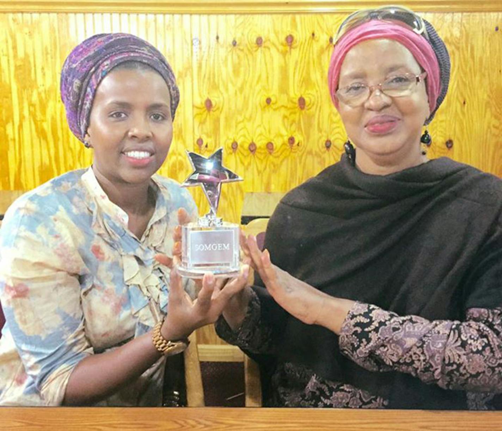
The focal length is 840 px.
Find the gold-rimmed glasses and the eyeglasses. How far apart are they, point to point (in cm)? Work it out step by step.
Gold-rimmed glasses: at (385, 87), depth ~ 132.0 cm
Eyeglasses: at (384, 16), depth ~ 132.0 cm
Difference in the image plane ~ 11.1 cm
Depth difference = 132.0 - 132.0 = 0.0 cm
Distance = sqrt(difference in the image plane**2 + depth difference**2) = sqrt(11.1**2 + 0.0**2) = 11.1 cm
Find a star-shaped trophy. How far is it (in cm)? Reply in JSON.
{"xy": [210, 228], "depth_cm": 127.0}
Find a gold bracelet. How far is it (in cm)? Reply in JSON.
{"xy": [167, 343], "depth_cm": 136.2}
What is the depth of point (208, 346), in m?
1.511
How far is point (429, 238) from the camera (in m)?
1.366
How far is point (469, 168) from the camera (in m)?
1.378
